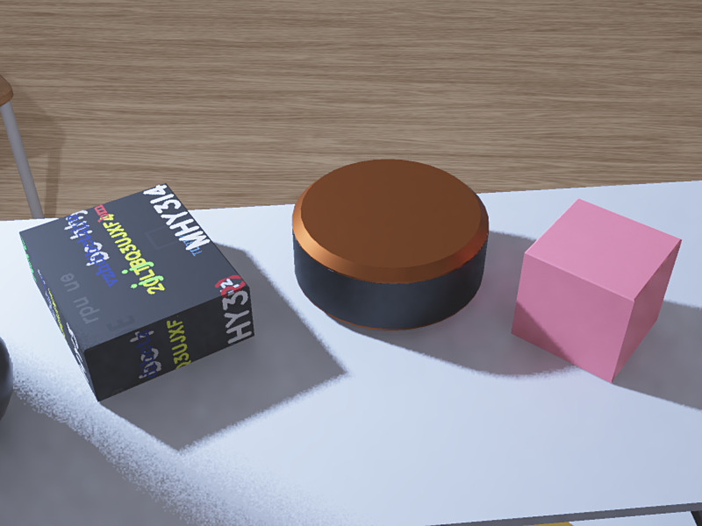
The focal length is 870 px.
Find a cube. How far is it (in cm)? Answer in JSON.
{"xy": [593, 287], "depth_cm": 32.3}
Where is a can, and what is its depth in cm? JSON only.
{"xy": [390, 244], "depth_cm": 35.5}
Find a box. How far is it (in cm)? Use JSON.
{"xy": [137, 288], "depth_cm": 34.3}
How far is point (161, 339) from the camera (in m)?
0.34
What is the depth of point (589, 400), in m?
0.34
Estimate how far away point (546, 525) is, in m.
0.55
